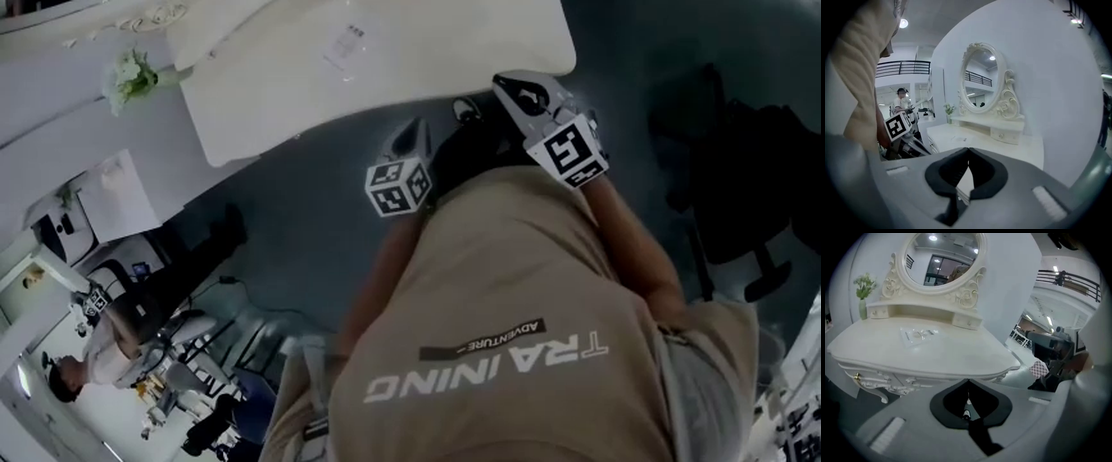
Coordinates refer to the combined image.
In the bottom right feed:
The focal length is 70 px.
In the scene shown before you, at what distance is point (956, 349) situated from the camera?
0.747ft

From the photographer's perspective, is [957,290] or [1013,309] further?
[1013,309]

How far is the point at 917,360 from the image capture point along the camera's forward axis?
0.143 meters

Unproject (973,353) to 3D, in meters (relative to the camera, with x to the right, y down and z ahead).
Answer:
(0.022, 0.027, 0.240)

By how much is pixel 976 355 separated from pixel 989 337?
0.768ft

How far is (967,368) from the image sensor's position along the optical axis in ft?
0.592

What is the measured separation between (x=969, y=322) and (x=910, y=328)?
0.979 feet

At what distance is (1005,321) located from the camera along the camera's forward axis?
63.0 cm

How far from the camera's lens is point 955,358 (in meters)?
0.195

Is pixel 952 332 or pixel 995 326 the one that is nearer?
pixel 952 332

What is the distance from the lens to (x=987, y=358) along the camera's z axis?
245 millimetres

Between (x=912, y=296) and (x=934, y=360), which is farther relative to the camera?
(x=912, y=296)

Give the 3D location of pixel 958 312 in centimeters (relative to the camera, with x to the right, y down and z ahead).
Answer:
(-4.8, -17.8, 33.4)

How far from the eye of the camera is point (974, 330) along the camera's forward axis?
1.438 ft

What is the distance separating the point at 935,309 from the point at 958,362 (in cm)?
31.6

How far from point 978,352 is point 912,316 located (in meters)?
0.424

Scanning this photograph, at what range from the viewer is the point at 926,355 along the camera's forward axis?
16.6 centimetres
